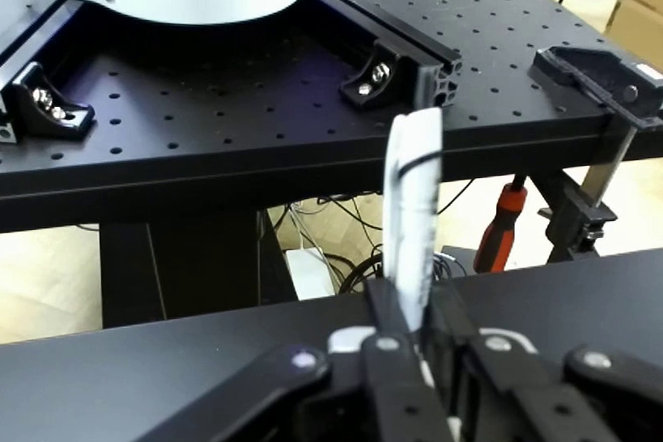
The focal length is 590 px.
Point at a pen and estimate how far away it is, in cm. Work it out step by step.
Location: (413, 210)
Edges: (383, 216), (437, 220)
Size in the image = sqrt((437 - 383)^2 + (220 - 216)^2) = 54 px
Physical size: about 1.5 cm
Depth = focal length * physical size / size in the image = 590 * 1.5 / 54 = 16.4 cm
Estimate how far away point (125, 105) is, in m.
0.351
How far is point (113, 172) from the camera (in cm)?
31.4
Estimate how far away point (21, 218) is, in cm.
31.9
